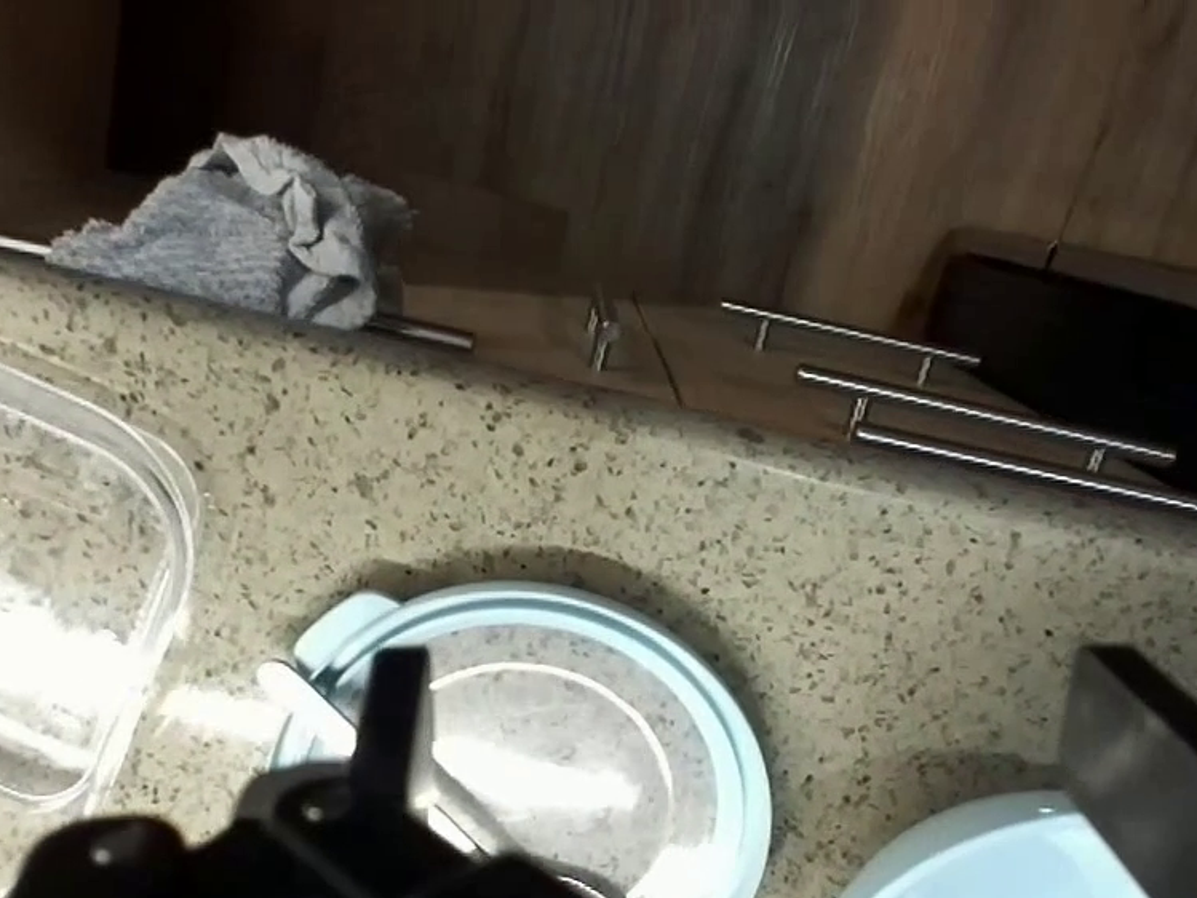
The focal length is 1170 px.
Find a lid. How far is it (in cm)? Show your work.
Position in the image: (598, 745)
Opposite edges: (415, 599), (761, 870)
Span in pixels = sqrt((761 - 415)^2 + (870 - 599)^2) = 439 px
Real span: about 16.5 cm
Depth = focal length * real span / span in pixels = 1170 * 16.5 / 439 = 44.0 cm
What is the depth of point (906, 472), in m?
0.406
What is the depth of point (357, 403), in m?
0.397
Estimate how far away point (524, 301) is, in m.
0.814
